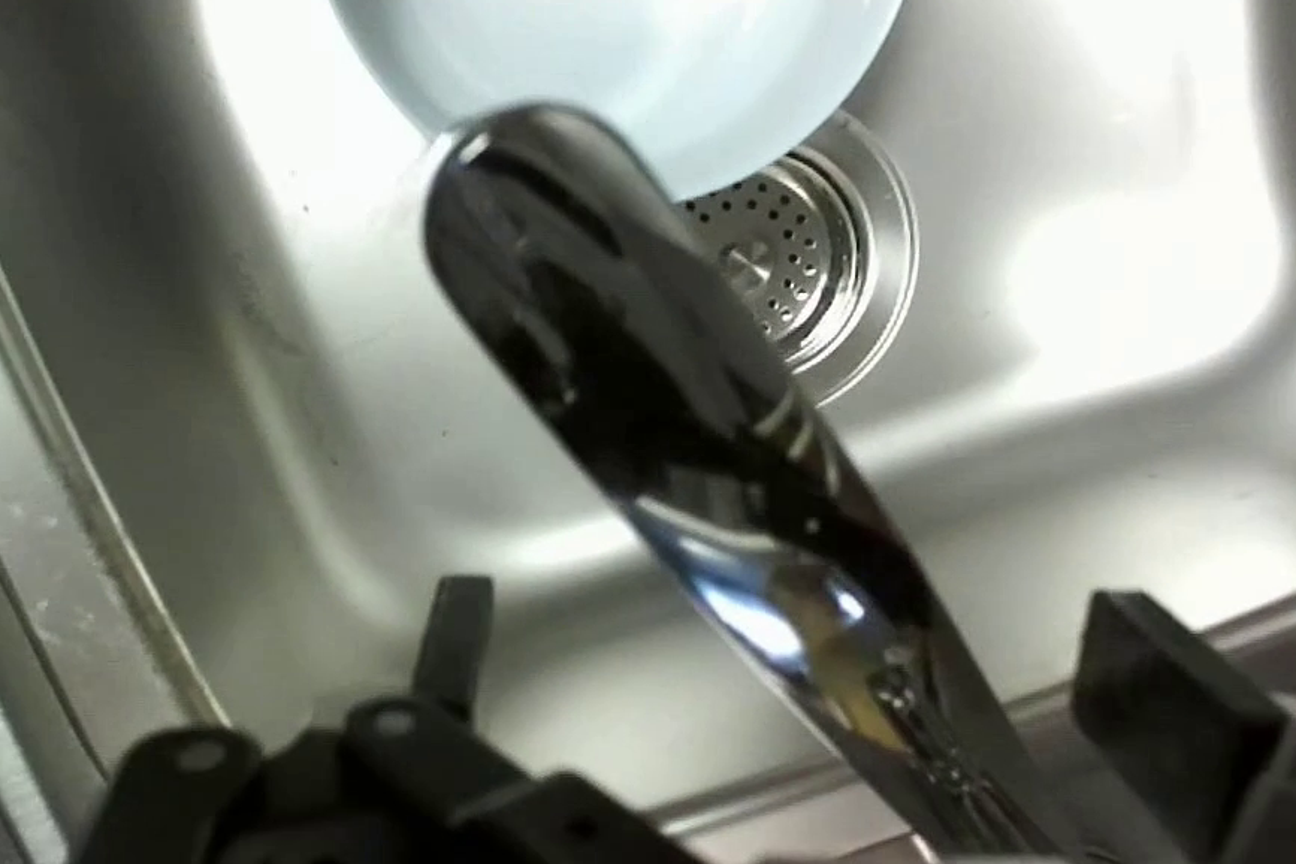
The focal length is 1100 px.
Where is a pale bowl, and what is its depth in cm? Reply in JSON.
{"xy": [627, 56], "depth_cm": 38.6}
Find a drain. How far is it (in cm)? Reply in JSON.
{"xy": [781, 257], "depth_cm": 41.9}
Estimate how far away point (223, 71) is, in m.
0.378
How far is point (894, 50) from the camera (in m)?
0.402
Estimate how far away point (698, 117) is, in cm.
38.3
